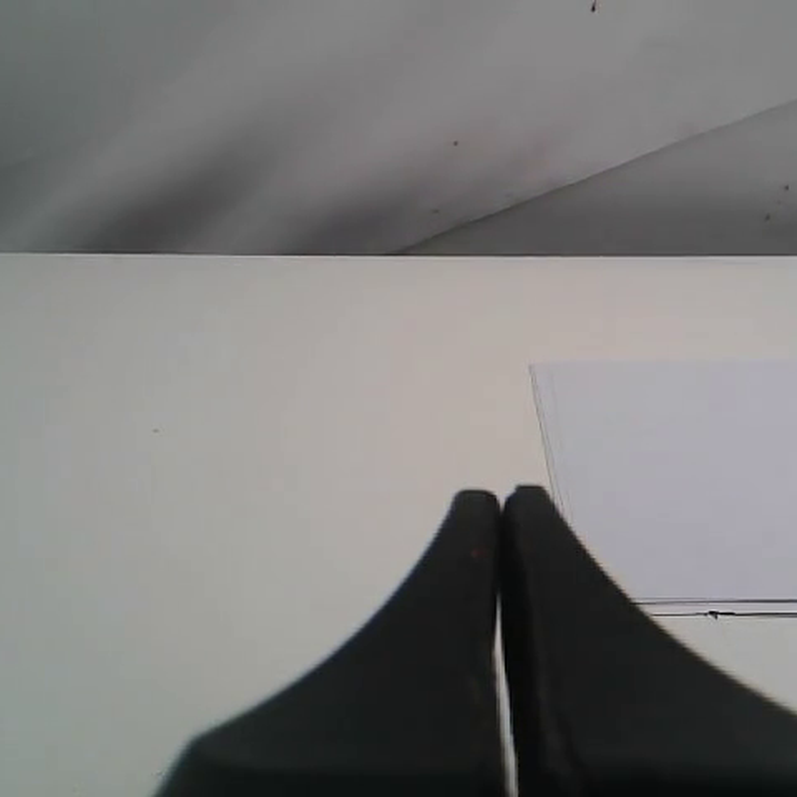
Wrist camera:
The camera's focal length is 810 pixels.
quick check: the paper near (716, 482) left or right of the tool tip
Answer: right
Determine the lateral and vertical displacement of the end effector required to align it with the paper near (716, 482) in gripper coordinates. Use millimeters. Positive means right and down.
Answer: (121, 149)
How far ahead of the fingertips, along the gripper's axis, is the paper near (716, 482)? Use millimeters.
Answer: 298
